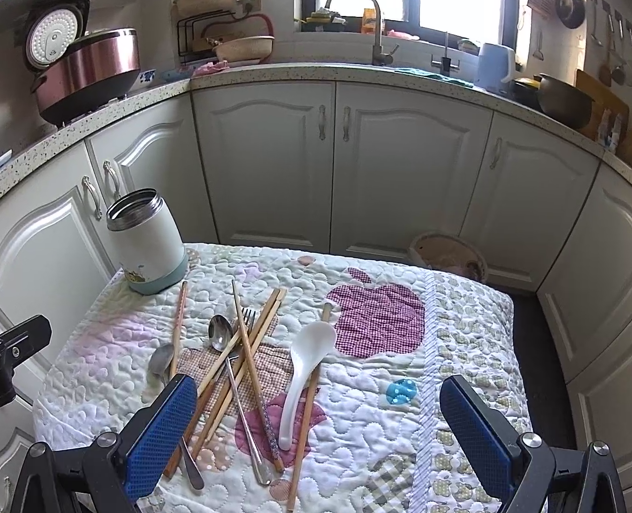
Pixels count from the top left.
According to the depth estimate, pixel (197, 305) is 35.3cm from the camera.
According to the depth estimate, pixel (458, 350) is 30.1cm from the camera.
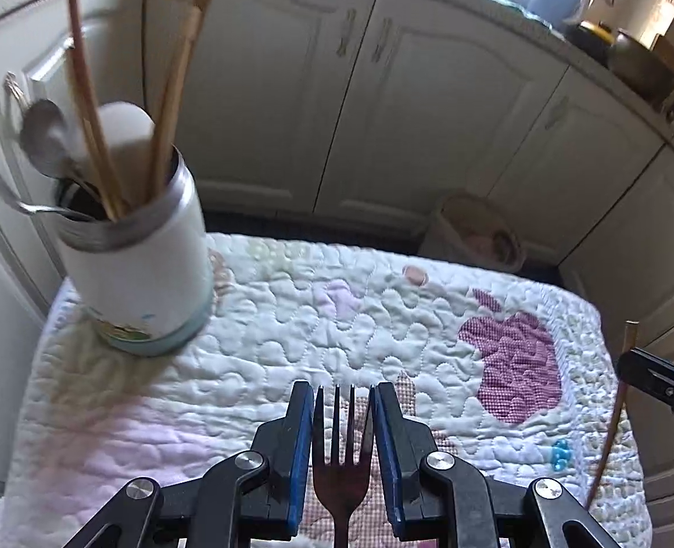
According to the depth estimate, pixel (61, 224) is 14.6cm from the camera.
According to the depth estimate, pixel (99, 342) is 22.7cm from the camera.
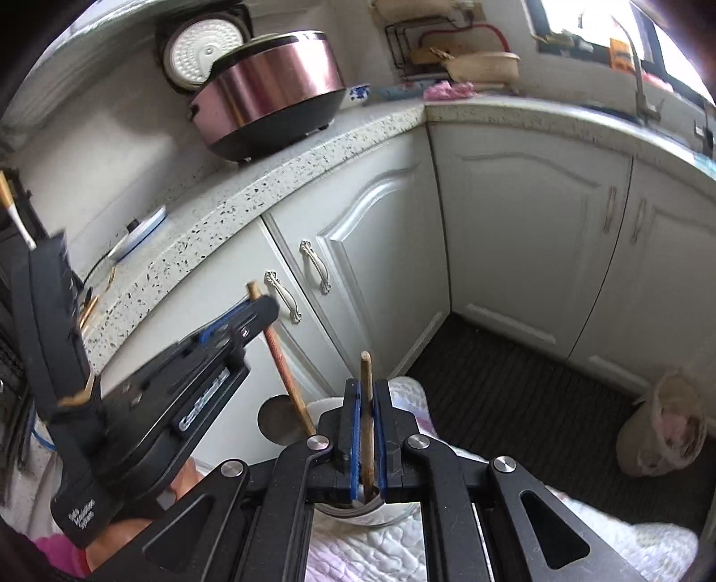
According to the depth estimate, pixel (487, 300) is 80.3cm from the camera.
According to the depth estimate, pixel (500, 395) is 76.7cm from the camera.
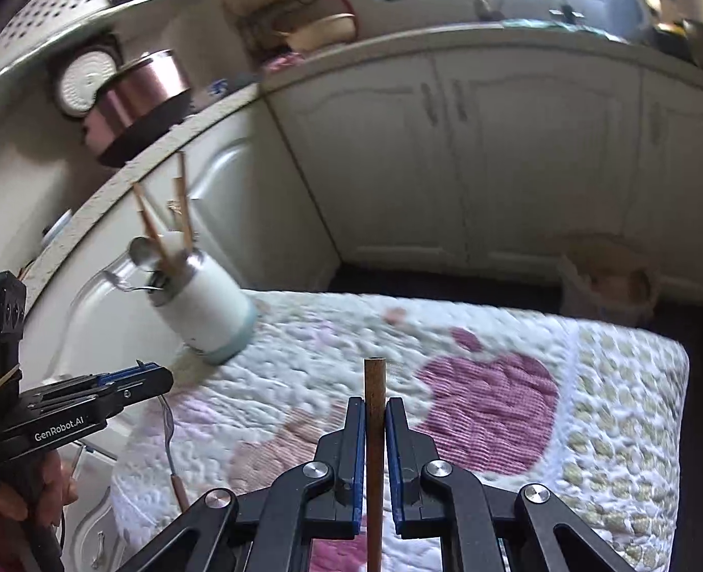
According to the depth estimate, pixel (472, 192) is 74.9cm from the camera.
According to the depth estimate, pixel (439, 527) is 5.8cm from the camera.
